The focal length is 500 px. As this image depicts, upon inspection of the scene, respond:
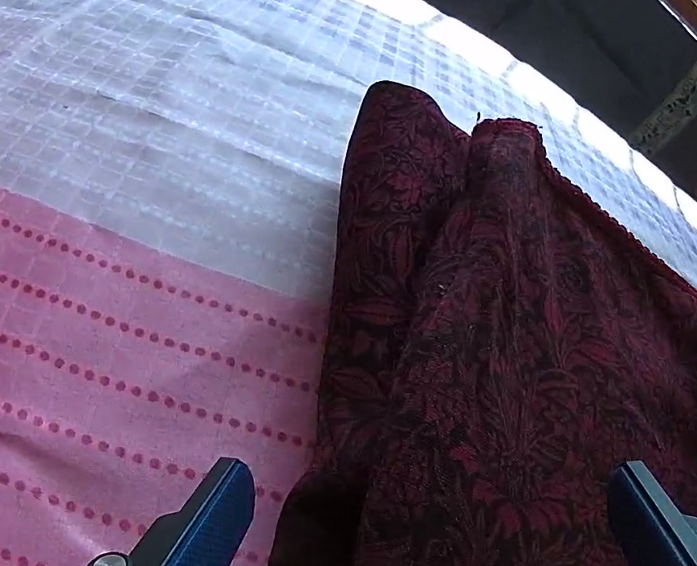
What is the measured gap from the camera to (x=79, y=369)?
0.141m

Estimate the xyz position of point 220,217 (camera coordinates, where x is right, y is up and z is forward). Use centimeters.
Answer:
(-5.4, 2.7, 20.1)

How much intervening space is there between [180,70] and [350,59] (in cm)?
13.6

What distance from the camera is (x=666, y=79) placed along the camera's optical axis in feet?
3.710

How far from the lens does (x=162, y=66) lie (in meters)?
0.244

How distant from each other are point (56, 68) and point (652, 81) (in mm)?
1450

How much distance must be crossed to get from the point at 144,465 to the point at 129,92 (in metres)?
0.180

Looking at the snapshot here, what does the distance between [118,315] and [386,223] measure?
0.333 ft

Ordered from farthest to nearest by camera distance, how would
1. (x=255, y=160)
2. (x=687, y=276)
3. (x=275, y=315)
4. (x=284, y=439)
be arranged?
(x=687, y=276) > (x=255, y=160) > (x=275, y=315) > (x=284, y=439)

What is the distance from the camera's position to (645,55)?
3.606 ft

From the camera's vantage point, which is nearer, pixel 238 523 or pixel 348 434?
pixel 238 523

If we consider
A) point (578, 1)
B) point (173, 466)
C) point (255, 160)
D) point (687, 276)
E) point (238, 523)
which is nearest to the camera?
point (238, 523)

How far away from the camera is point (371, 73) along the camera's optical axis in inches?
13.30

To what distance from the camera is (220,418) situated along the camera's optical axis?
0.153m

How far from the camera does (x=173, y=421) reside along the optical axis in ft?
0.477

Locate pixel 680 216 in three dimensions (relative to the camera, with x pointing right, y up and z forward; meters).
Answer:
(0.419, 0.096, 0.529)

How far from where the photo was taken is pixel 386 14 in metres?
0.429

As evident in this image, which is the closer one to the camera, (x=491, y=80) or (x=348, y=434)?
(x=348, y=434)

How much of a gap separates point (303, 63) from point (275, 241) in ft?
0.526

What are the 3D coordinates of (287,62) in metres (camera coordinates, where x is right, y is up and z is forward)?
(-0.044, 0.142, 0.298)

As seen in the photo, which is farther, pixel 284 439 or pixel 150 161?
pixel 150 161

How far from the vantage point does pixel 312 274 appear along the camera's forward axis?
8.08 inches

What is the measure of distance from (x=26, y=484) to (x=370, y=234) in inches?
5.63
